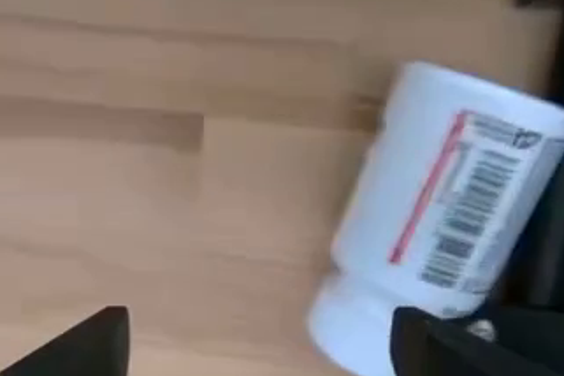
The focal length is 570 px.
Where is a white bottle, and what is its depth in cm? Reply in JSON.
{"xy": [473, 139], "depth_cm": 14.8}
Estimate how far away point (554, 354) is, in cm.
18.8
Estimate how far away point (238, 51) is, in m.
0.20
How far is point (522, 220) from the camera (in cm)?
15.9
